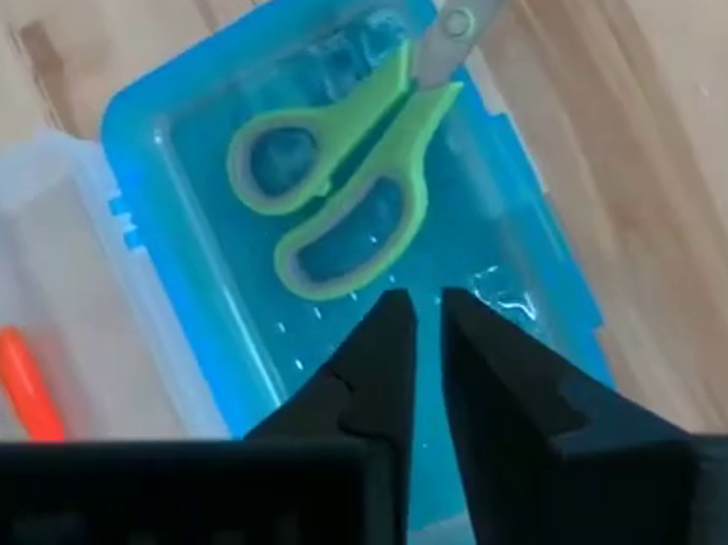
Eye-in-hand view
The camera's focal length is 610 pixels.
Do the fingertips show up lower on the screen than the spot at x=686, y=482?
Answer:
No.
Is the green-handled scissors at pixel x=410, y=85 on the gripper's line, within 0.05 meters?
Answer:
Yes
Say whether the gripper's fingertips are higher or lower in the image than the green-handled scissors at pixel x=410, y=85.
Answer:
The gripper's fingertips are lower in the image.
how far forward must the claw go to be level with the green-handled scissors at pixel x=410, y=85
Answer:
About 109 millimeters, forward only.
